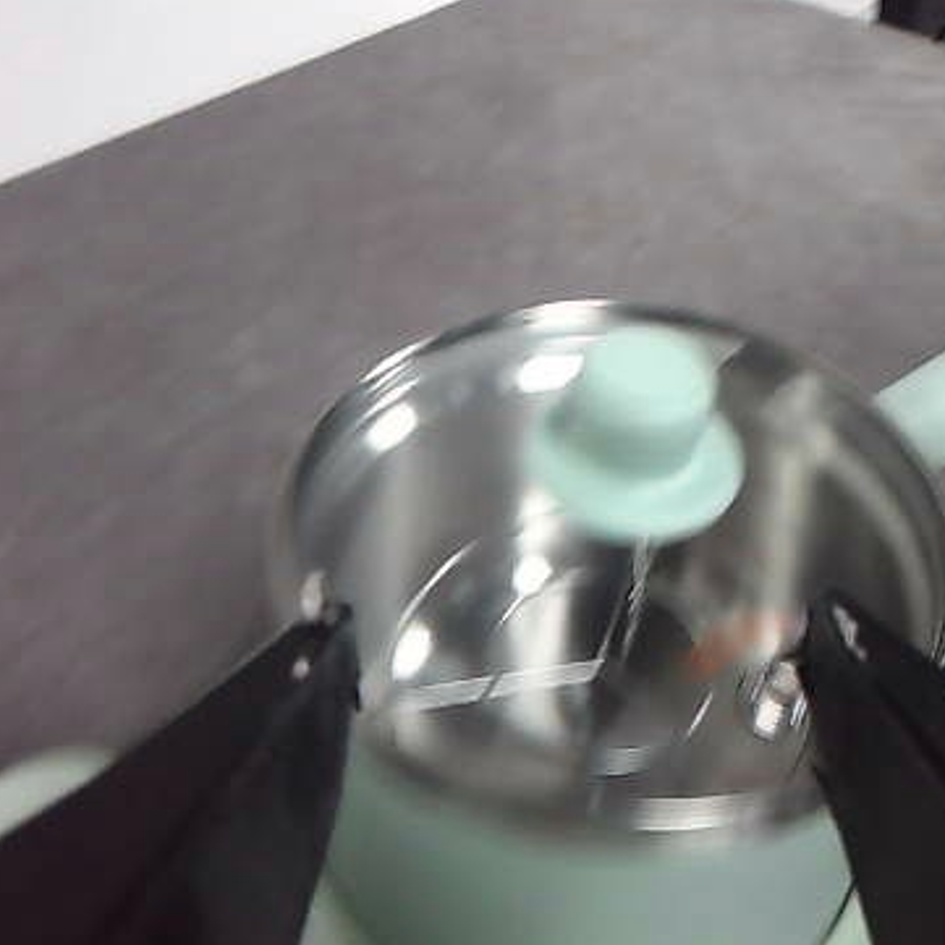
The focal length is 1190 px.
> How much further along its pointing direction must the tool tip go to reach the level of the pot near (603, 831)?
2.8 inches.
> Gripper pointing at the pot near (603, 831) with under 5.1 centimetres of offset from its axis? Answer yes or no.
No.
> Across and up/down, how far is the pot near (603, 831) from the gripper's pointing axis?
0.1 inches right and 3.6 inches down.
